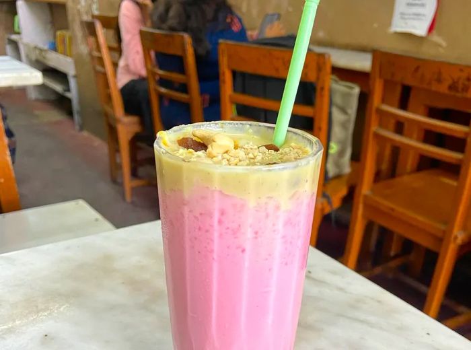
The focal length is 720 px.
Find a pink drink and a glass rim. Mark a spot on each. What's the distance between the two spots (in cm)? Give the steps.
Pink drink: at (236, 245), depth ≈ 37.0 cm
Glass rim: at (245, 167), depth ≈ 35.5 cm
Difference in the image plane ≈ 4.0 cm
Depth difference = 37.0 - 35.5 = 1.5 cm
Total distance = √(difference in the image plane² + depth difference²) = √(4.0² + 1.5²) = 4.3 cm
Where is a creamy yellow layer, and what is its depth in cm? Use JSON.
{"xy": [237, 176], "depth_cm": 35.6}
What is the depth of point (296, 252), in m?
0.387
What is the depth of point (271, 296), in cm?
38.6
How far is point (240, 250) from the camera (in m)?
0.371
